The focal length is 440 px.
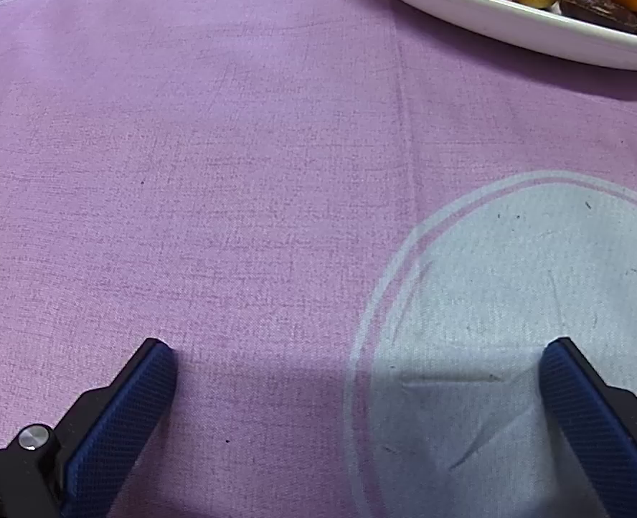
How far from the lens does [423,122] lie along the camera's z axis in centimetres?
15.6

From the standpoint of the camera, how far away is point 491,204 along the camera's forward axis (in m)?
0.137

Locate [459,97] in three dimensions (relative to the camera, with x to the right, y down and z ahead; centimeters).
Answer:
(5.6, -6.5, 16.3)

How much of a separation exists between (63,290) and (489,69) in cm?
19.2

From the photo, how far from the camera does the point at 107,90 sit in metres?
0.185

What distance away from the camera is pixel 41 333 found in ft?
0.405

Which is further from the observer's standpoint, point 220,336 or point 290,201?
point 290,201

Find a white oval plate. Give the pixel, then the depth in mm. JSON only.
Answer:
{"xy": [607, 49], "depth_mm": 137}

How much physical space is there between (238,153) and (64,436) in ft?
0.373

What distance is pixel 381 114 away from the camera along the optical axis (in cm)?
16.1

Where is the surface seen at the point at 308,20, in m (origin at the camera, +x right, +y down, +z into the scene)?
(-0.007, -0.121, 0.201)

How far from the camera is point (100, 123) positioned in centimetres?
17.2

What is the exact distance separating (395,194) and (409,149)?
2.1 cm

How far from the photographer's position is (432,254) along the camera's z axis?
0.129 meters

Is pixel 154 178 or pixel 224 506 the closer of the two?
pixel 224 506

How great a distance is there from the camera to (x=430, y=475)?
9.7cm

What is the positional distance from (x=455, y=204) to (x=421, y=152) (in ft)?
0.080

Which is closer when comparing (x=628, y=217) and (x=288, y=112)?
(x=628, y=217)
